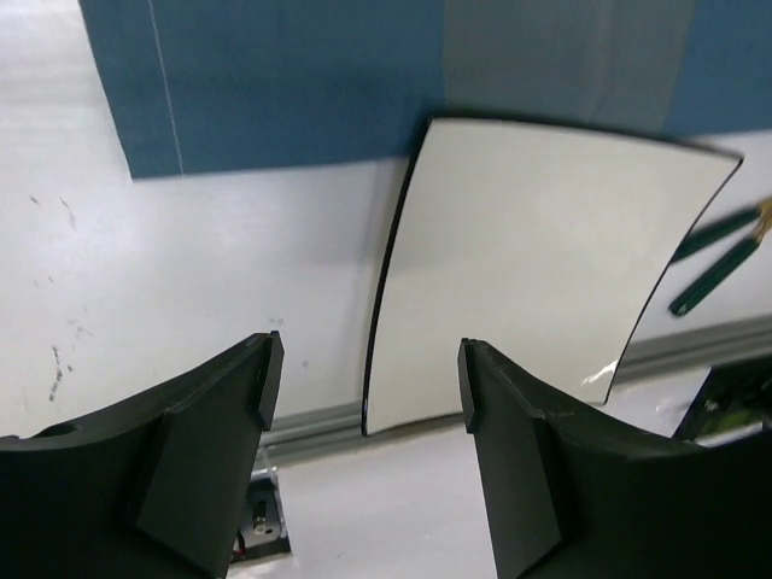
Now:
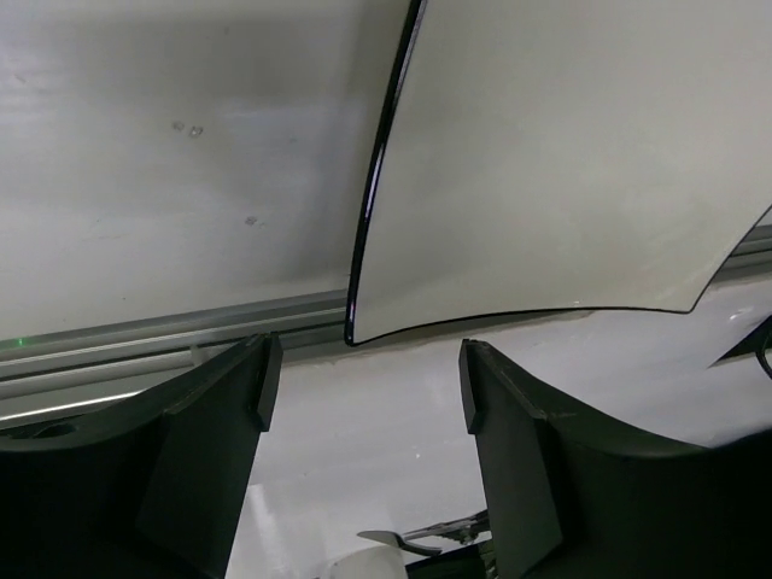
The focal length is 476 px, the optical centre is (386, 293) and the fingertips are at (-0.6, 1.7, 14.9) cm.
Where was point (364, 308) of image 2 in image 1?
[375, 404]
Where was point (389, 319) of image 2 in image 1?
[392, 415]
